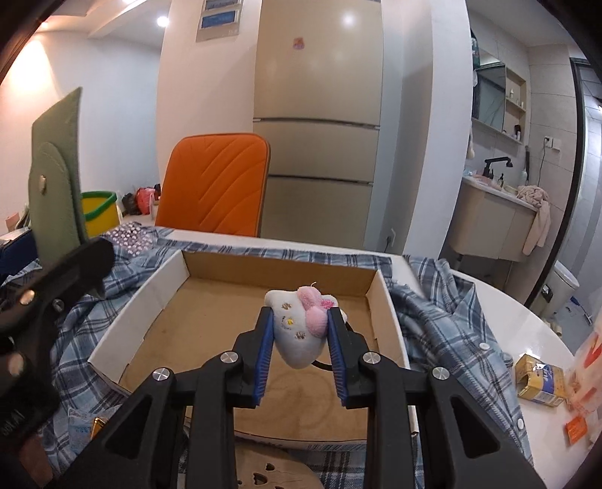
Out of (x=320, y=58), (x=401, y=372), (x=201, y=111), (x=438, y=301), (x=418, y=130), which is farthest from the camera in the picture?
(x=201, y=111)

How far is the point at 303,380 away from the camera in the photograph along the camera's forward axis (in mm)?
173

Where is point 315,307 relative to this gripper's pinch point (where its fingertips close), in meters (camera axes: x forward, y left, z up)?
(-0.009, -0.007, 0.008)

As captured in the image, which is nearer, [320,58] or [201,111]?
[320,58]

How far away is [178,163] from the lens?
49.2cm

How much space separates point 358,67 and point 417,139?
0.49 metres

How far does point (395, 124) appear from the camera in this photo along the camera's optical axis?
121.0cm

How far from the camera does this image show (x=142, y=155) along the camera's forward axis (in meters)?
2.35

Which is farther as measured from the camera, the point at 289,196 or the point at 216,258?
the point at 289,196

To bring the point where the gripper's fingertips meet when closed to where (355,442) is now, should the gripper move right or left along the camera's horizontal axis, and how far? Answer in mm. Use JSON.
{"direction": "right", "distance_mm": 30}

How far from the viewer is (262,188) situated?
40.1 cm

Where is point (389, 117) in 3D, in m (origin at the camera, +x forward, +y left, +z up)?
(1.197, -0.558, 0.861)

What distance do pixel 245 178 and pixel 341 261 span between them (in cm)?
22.5

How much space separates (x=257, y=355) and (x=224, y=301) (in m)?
0.18

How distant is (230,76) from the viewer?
1.11 meters

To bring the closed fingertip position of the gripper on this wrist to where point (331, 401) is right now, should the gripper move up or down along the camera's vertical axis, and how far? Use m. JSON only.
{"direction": "down", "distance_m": 0.081}

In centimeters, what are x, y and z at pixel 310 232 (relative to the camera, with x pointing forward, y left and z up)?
(106.1, -4.6, 9.8)

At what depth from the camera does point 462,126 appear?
781mm

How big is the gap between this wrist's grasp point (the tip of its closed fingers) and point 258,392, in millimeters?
63

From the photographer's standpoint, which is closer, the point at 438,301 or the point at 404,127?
the point at 438,301

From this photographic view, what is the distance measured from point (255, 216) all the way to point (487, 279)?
2.19m

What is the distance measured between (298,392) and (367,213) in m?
0.93

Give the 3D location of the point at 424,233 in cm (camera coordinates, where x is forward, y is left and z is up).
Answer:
(108.1, -64.9, 10.6)

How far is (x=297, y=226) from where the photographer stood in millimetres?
1054

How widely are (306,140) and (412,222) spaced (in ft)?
2.13

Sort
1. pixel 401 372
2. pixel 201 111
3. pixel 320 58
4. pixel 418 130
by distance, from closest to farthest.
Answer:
pixel 401 372
pixel 320 58
pixel 418 130
pixel 201 111

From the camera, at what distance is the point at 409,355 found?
188 millimetres
